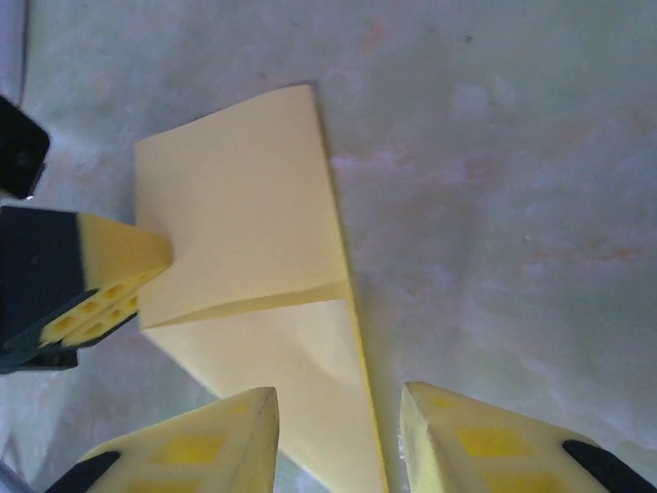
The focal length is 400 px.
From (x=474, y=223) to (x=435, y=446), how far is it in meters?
0.10

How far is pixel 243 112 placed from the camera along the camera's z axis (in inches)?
7.92

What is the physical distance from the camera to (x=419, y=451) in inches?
2.98

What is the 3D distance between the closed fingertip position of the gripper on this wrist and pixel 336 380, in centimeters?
8.0

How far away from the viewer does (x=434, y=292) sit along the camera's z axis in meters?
0.15

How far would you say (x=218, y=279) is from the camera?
185mm

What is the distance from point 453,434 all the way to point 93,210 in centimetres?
31.7

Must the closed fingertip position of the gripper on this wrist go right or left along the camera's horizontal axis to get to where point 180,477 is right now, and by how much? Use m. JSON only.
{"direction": "left", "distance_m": 0.024}

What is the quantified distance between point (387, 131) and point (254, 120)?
0.07m

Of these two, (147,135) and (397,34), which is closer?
(397,34)

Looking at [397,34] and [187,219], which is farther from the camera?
[187,219]

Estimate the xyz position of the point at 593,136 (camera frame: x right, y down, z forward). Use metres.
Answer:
(0.085, -0.036, 0.128)

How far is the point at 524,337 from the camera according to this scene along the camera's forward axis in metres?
0.14

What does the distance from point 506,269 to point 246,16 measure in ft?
0.63

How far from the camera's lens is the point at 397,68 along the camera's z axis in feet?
0.55

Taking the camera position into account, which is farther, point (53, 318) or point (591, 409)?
point (53, 318)

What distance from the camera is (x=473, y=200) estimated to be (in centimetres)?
14.8

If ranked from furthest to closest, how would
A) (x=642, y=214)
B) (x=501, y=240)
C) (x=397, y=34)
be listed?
(x=397, y=34) > (x=501, y=240) > (x=642, y=214)

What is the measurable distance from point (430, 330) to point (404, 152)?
72 mm

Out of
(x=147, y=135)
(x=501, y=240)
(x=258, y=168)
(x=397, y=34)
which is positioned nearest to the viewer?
(x=501, y=240)

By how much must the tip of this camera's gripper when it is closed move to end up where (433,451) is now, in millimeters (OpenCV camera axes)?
(15, -3, -28)

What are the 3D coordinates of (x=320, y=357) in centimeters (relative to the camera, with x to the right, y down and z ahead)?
(-0.5, 4.8, 17.3)

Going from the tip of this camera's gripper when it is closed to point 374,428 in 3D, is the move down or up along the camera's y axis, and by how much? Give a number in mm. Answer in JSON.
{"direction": "down", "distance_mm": 38}

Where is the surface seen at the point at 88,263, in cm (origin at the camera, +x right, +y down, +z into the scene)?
(-9.9, 0.7, 16.2)

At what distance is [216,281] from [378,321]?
77 mm

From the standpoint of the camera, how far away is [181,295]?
186 mm

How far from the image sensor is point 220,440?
0.228 feet
